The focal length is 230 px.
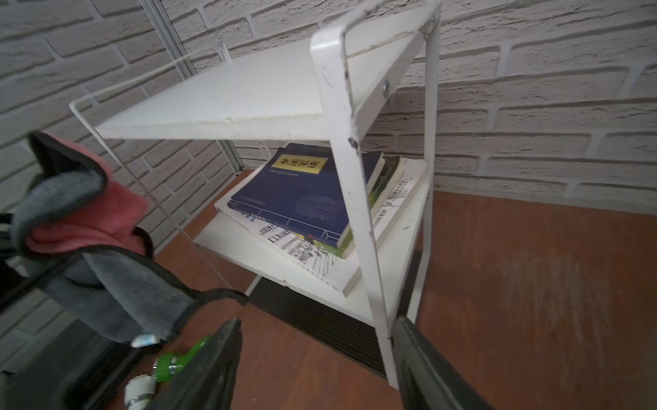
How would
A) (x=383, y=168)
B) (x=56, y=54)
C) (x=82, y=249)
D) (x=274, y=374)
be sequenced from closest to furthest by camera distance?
(x=82, y=249) < (x=383, y=168) < (x=274, y=374) < (x=56, y=54)

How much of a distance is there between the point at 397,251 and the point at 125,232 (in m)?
0.283

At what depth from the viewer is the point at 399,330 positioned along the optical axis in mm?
84

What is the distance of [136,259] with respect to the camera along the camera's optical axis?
0.706 feet

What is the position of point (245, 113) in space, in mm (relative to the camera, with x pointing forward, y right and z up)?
(121, -39, 43)

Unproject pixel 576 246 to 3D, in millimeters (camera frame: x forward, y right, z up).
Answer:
(363, 407, -65)

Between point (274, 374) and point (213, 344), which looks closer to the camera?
point (213, 344)

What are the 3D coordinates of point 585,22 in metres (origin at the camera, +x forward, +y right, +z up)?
(0.313, 0.362, 0.228)

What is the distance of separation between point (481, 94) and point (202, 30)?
0.687 m

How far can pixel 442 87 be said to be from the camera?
43.5 centimetres

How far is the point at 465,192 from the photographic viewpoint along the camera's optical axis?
0.525 m

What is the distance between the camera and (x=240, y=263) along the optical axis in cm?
29.6

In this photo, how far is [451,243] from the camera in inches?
16.76

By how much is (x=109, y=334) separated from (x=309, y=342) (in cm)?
25.9

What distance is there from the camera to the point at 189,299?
0.756 feet

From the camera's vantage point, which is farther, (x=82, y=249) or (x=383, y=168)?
(x=383, y=168)

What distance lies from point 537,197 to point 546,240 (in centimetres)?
12.8

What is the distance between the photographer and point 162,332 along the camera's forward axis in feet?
0.737

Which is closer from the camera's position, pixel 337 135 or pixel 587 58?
pixel 337 135

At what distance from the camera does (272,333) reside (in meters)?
0.404

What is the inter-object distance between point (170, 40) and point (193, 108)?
0.713 metres

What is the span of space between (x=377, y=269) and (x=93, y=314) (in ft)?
0.886

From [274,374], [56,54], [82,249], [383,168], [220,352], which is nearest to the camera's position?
[220,352]
